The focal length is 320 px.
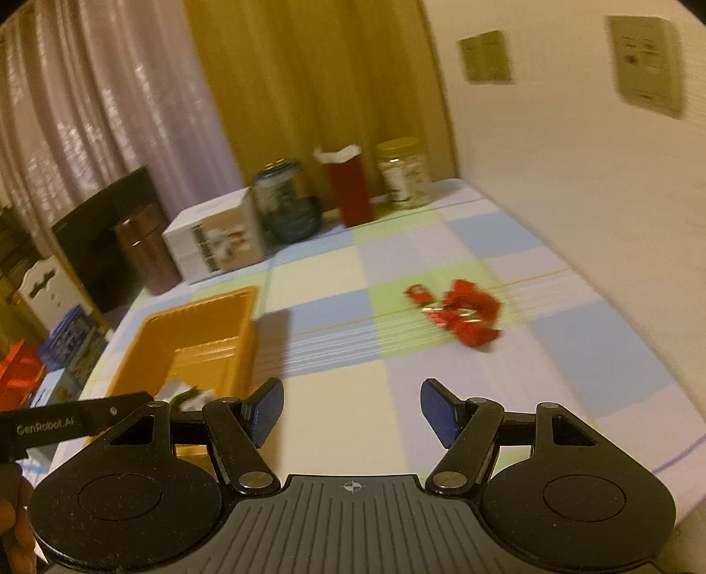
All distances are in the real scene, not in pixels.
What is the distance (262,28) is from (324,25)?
0.446 feet

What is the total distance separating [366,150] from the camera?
70.3cm

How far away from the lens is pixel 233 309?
467mm

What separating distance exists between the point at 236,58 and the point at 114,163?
49.25 inches

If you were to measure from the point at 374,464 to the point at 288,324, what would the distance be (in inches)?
10.14

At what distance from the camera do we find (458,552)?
38 mm

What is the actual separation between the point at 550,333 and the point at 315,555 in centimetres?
36.7

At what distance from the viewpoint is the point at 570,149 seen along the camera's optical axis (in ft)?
1.03

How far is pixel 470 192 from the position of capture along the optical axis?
0.67m

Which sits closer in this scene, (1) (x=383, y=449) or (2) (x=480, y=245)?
(1) (x=383, y=449)

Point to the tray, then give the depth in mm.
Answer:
(199,339), 486 mm

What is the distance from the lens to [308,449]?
0.30m

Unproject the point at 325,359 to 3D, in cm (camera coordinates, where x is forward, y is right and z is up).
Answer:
(39.6, -3.1, -6.4)

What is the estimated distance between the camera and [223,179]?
58.98 inches

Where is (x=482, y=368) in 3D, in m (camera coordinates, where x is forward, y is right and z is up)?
(0.321, 0.137, -0.065)

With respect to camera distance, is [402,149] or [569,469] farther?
[402,149]

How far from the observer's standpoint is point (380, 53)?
1.865 feet

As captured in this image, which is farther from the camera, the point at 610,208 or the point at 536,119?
the point at 536,119
